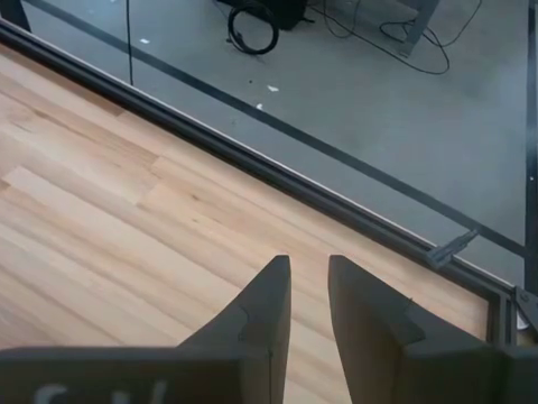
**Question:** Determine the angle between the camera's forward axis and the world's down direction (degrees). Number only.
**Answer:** 38

